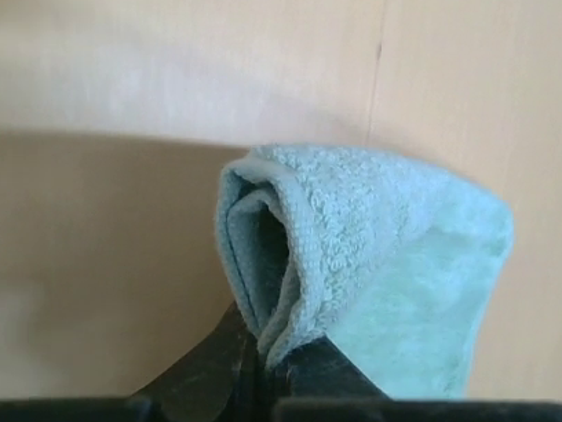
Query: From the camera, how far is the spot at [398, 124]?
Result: Approximately 10.3 inches.
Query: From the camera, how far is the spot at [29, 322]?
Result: Approximately 6.9 inches.
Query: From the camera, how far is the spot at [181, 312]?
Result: Approximately 8.1 inches.
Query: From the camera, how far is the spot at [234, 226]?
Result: Approximately 4.1 inches.
